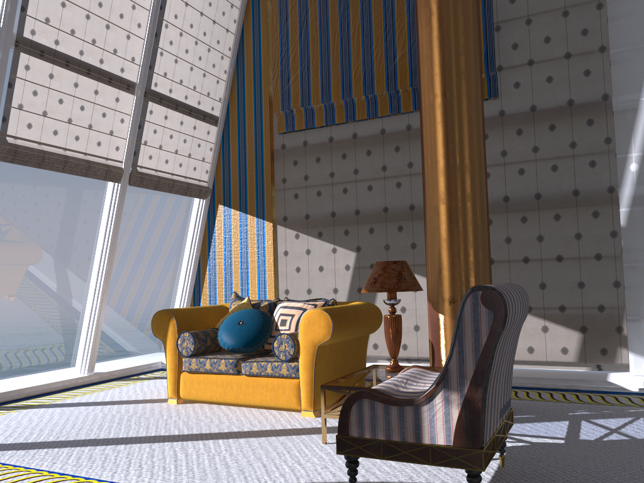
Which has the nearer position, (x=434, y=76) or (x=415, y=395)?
(x=415, y=395)

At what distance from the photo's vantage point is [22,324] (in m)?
25.8

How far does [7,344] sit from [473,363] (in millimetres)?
28022

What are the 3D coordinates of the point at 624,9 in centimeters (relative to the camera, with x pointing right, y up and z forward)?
(271, 222, 521)

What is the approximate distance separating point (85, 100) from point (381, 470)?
4.49 m

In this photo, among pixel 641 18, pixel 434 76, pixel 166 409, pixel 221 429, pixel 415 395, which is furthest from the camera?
pixel 641 18

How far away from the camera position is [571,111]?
551 centimetres

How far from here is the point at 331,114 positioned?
6.59 metres

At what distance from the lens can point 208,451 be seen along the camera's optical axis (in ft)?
11.2

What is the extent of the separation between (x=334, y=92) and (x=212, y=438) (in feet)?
13.9

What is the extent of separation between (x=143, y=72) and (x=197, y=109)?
96 centimetres

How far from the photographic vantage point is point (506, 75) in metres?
5.80

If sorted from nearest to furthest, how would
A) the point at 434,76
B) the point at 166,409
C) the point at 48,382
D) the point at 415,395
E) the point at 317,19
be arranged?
the point at 415,395 < the point at 434,76 < the point at 166,409 < the point at 48,382 < the point at 317,19

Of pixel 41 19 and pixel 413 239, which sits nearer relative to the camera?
pixel 41 19

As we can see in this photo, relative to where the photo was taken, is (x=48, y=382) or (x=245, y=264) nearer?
(x=48, y=382)

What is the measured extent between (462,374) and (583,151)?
3937 mm

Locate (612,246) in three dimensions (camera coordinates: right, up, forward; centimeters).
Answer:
(265, 1, 531)

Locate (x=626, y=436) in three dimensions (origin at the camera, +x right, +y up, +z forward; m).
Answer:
(1.81, -1.17, 3.45)

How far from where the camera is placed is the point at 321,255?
6.65 metres

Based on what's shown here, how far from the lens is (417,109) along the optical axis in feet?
20.2

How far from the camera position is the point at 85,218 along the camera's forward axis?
28007 mm

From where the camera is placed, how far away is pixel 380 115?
6327 millimetres

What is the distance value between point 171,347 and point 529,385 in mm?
3245
